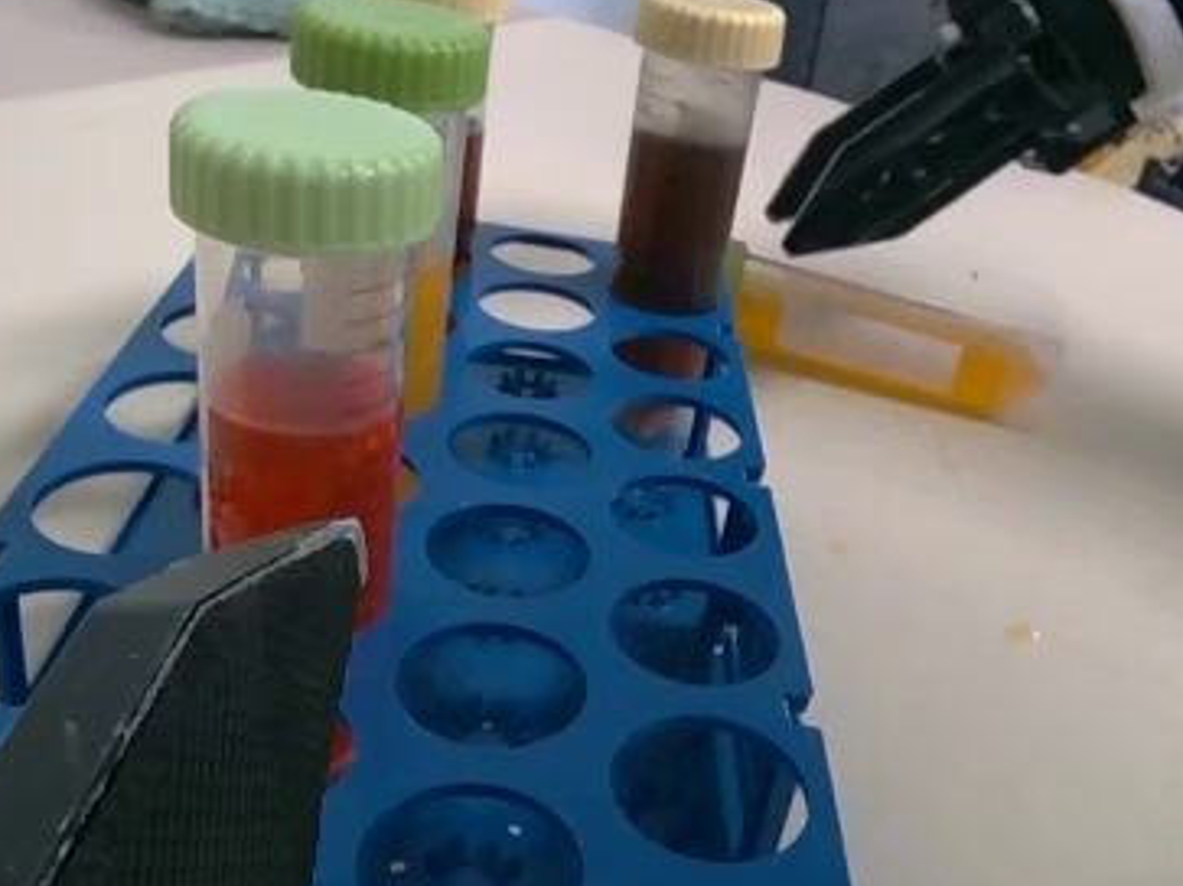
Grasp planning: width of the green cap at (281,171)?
33 mm or so.
